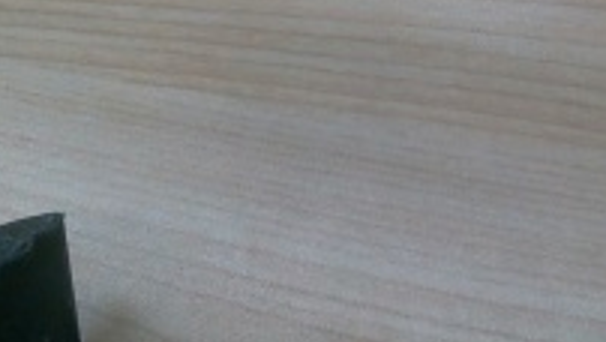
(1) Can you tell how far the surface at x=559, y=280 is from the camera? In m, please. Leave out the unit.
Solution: 0.115
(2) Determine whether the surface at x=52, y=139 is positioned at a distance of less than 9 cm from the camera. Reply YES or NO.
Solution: NO
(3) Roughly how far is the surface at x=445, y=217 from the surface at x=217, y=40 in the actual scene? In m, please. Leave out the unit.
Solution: 0.064
